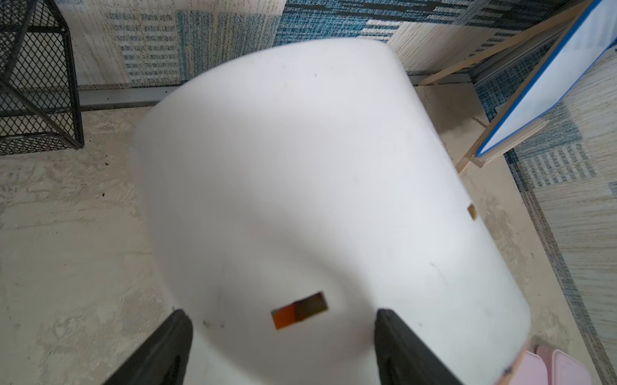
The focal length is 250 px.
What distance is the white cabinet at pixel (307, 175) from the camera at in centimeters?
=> Relative to the camera, the white cabinet at pixel (307, 175) sits at a depth of 10.8 cm.
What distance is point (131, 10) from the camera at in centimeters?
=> Relative to the camera, point (131, 10) sits at a depth of 23.6 cm.
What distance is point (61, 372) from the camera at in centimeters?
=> Relative to the camera, point (61, 372) sits at a depth of 22.9 cm.
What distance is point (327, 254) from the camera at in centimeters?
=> Relative to the camera, point (327, 254) sits at a depth of 10.2 cm.
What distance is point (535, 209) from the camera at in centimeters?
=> Relative to the camera, point (535, 209) sits at a depth of 62.9 cm.
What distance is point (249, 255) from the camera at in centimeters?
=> Relative to the camera, point (249, 255) sits at a depth of 10.2 cm.
